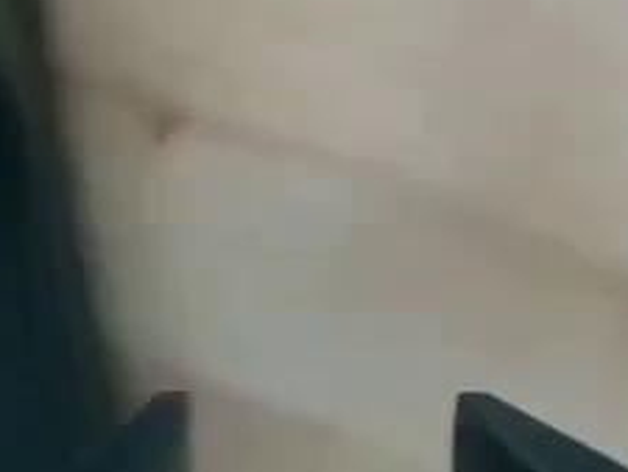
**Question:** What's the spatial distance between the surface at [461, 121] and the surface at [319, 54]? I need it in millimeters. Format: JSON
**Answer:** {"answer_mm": 27}

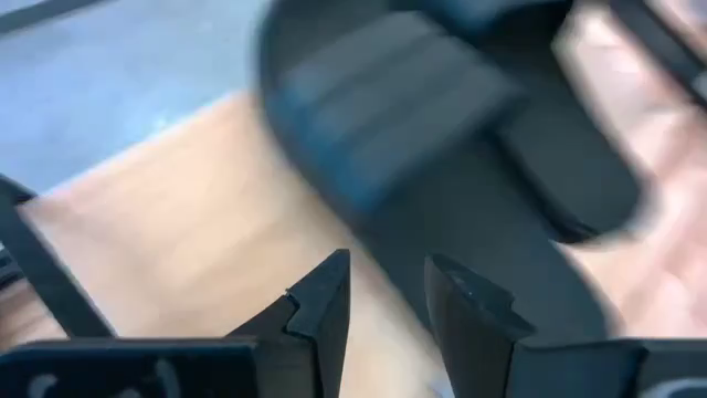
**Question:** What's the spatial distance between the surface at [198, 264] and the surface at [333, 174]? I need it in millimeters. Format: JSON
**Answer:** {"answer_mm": 79}

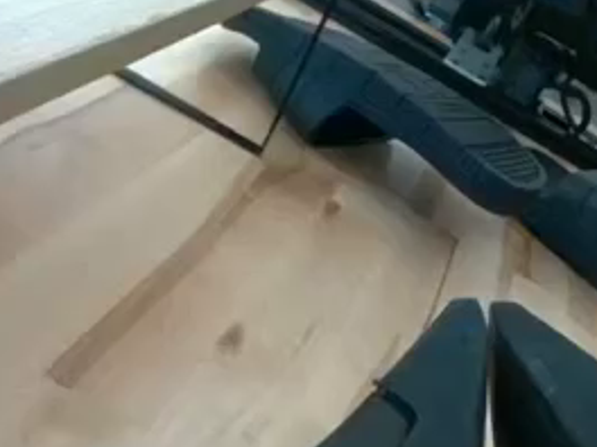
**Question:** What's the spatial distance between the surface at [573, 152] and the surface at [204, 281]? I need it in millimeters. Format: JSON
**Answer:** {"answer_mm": 478}

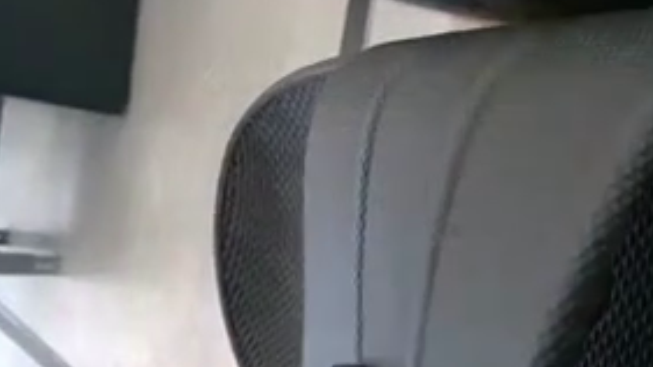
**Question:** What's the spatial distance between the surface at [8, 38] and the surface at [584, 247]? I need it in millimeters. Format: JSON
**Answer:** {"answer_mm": 2060}

